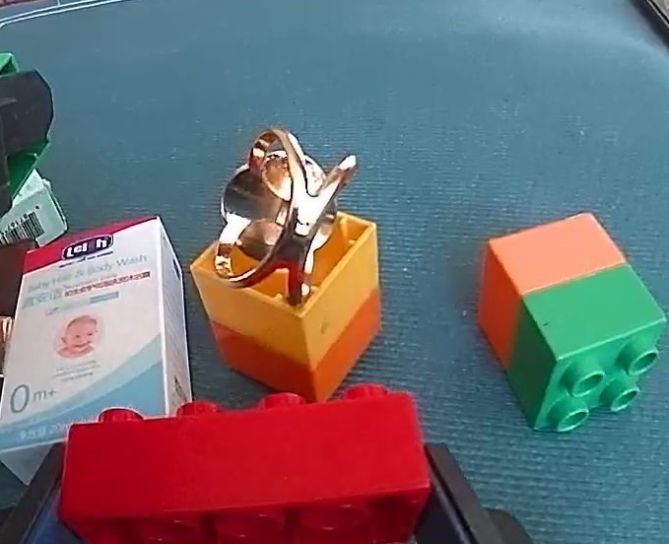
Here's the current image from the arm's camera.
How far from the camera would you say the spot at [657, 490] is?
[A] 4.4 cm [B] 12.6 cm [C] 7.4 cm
[B] 12.6 cm
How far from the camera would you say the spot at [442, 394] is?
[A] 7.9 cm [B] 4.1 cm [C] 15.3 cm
[C] 15.3 cm
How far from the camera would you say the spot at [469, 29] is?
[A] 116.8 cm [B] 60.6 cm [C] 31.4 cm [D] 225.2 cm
[C] 31.4 cm
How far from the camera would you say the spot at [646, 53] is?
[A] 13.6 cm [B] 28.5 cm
[B] 28.5 cm
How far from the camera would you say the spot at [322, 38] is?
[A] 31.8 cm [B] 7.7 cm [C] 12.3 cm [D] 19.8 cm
[A] 31.8 cm
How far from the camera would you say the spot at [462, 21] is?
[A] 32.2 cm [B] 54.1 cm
[A] 32.2 cm
